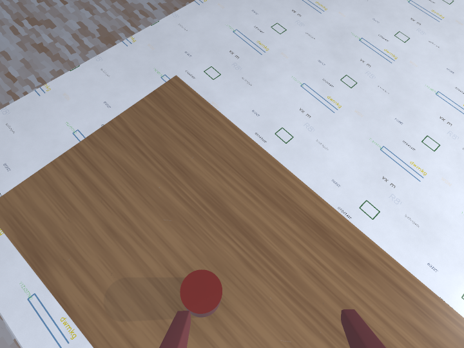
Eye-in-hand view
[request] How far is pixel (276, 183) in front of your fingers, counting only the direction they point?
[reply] ~31.4 cm
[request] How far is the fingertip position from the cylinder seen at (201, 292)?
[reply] ~20.9 cm
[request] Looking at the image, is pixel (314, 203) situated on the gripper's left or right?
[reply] right
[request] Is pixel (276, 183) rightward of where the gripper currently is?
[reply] yep
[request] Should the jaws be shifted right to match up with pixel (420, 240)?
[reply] yep
